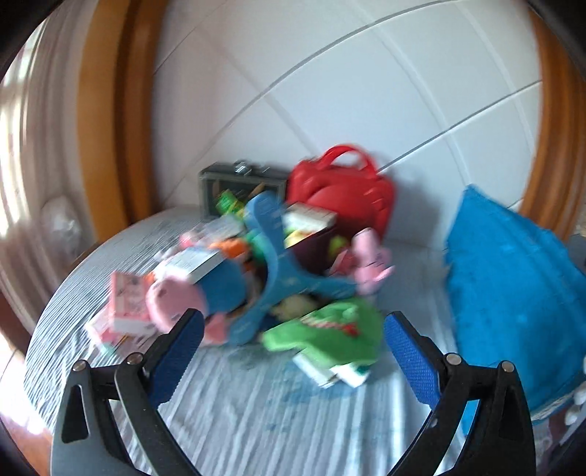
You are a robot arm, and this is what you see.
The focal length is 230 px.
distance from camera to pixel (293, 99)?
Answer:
Around 0.570 m
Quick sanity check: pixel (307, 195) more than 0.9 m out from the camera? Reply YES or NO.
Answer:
NO
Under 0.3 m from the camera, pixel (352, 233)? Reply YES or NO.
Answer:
NO
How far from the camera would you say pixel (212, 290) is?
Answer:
Around 0.320 m
